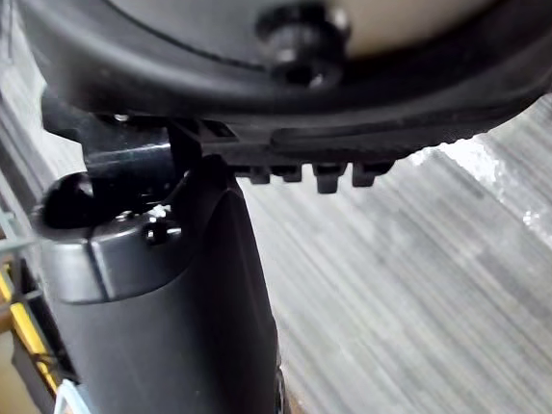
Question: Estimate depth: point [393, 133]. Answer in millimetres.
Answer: about 71 millimetres

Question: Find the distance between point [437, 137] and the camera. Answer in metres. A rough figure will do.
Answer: about 0.08 metres

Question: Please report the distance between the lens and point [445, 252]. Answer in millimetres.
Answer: about 660 millimetres

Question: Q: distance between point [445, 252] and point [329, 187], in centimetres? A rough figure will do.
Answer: about 66 centimetres

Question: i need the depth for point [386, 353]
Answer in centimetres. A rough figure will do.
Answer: about 77 centimetres

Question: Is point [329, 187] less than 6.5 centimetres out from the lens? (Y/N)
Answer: N

